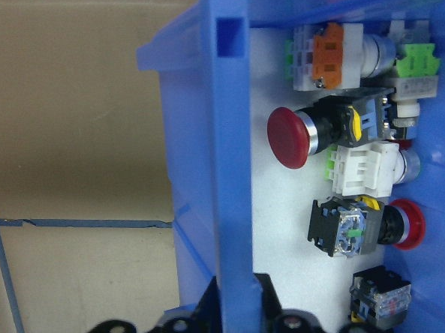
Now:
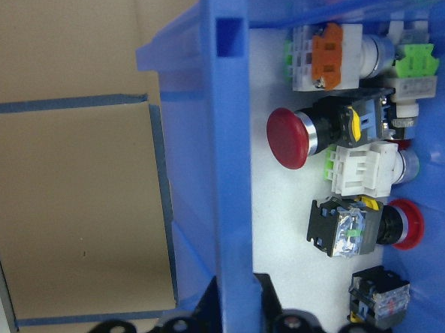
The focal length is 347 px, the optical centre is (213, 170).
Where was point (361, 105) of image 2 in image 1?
moved
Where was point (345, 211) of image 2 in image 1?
moved
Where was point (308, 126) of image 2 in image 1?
moved
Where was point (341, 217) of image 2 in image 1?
moved
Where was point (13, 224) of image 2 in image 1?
out of view
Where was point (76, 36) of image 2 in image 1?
out of view
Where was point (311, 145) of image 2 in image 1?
moved
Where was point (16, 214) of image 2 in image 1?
out of view
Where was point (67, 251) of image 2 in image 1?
out of view
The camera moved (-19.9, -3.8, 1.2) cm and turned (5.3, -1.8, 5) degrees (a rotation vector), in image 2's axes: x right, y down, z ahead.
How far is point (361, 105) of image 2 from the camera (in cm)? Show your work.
In image 1: it moved, so can't triangulate
Estimated depth: about 24.5 cm
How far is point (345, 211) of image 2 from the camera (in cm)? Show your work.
In image 1: it moved, so can't triangulate
Estimated depth: about 27.6 cm
